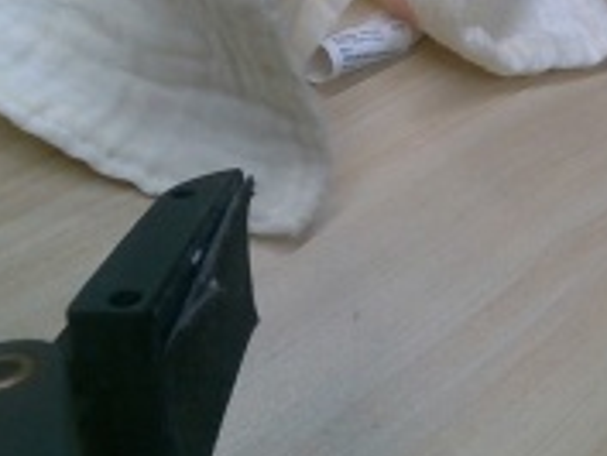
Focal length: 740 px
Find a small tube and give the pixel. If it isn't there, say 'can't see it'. 361,46
